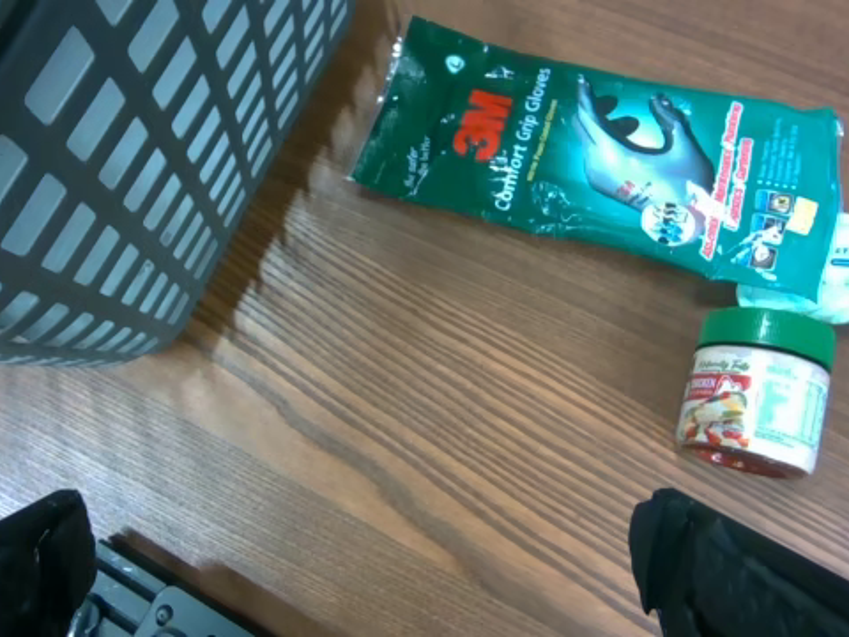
**Question:** Seen from my wrist camera, is the grey slatted basket at x=45, y=241 above or below my line, and how far? In centimeters, please. Format: JSON Count down as positive.
**Answer:** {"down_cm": -1.3}

**Question:** Tell me which is closer to the gripper: the small jar at x=756, y=391 or the green packet at x=674, y=174. Format: JSON
**Answer:** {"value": "small jar"}

**Question:** Need the left-right offset of the grey slatted basket at x=45, y=241 wrt the fingertips. In centimeters, please. Format: JSON Use signs: + is right.
**Answer:** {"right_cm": -10.7}

**Question:** how far in front of the tool tip is the grey slatted basket at x=45, y=241, along the approach
In centimeters, please. Format: JSON
**Answer:** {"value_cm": 11.0}

